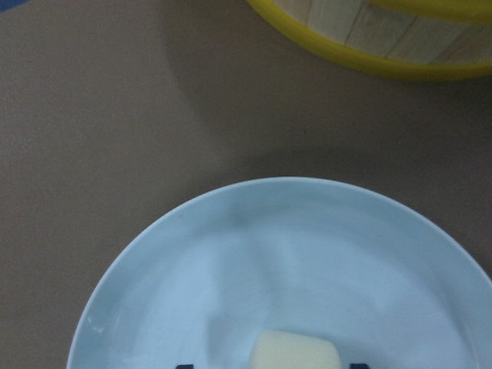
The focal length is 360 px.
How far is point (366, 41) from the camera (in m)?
0.138
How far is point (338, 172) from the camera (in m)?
0.165
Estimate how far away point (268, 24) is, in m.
0.171
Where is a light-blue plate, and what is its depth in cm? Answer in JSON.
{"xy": [320, 257], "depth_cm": 15.9}
